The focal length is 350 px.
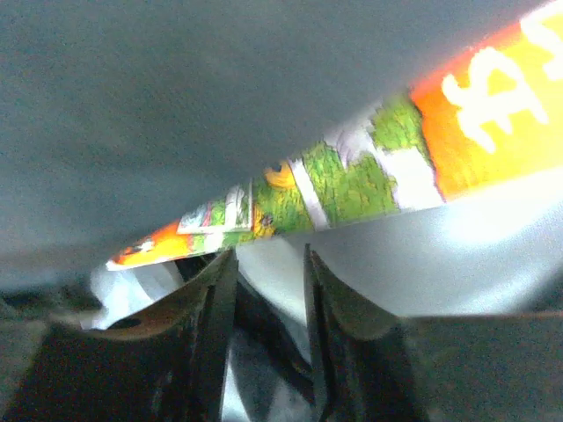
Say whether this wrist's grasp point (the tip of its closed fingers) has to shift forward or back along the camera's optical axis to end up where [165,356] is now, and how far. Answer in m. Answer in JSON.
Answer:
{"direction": "back", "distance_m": 0.086}

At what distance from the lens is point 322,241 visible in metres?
0.177

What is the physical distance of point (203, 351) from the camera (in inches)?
3.56

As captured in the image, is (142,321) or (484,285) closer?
(142,321)

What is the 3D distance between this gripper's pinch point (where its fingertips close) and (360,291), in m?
0.054

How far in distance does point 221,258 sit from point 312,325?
43mm

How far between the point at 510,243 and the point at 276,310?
0.122 meters

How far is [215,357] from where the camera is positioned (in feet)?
0.348

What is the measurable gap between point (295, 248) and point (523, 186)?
0.348 feet

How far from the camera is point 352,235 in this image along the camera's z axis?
169 mm

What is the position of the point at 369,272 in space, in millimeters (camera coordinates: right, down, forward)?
(42, 29, 169)

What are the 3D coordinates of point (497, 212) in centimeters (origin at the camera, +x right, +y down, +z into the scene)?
(8.4, 0.0, 13.5)

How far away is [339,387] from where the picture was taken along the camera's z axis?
0.209 ft

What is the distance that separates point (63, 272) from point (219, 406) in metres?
0.069

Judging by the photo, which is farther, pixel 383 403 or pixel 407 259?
pixel 407 259

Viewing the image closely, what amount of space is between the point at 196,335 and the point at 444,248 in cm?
11.3

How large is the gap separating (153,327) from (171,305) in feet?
0.058

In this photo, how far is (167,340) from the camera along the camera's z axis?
64mm

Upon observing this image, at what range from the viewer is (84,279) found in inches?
2.99

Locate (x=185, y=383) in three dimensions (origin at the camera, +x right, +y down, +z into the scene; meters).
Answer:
(-0.022, 0.037, 0.075)

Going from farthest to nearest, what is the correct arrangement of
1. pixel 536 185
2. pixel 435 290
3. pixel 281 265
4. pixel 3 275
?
pixel 281 265, pixel 435 290, pixel 536 185, pixel 3 275

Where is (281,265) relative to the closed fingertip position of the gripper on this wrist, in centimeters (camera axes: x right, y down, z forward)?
(0.5, 1.0, 4.5)

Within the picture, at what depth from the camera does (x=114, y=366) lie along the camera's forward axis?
4.8cm

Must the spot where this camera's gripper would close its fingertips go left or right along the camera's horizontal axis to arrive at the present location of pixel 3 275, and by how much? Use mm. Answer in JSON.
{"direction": "left", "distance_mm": 49}

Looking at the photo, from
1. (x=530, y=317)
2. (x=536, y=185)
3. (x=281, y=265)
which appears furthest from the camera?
(x=281, y=265)

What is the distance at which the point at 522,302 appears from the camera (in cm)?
13.7

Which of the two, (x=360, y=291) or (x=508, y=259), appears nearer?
(x=508, y=259)
